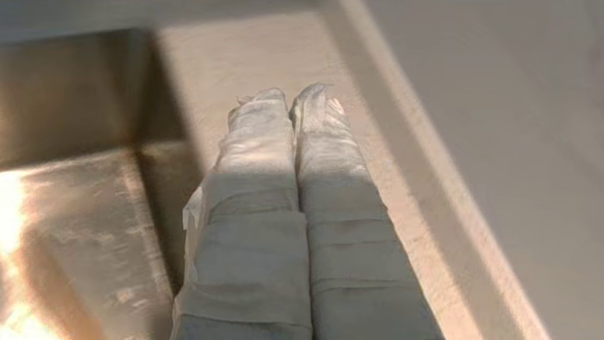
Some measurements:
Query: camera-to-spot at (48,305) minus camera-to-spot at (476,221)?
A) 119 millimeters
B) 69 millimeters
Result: A
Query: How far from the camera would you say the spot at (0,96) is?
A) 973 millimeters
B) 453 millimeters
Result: B
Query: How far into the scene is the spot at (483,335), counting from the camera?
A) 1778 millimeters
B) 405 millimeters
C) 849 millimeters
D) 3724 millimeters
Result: B
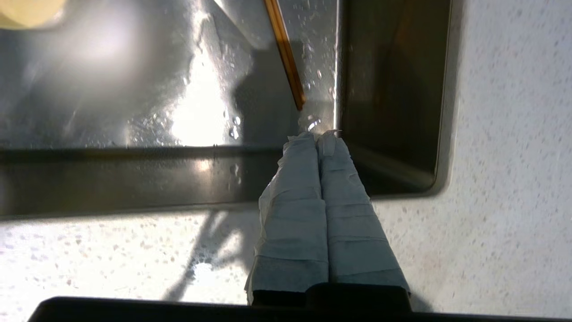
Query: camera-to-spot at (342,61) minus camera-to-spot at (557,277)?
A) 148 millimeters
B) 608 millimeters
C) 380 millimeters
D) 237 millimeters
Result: A
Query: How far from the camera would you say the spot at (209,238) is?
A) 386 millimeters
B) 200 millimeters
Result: B
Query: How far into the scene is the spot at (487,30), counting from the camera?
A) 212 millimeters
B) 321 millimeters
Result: A
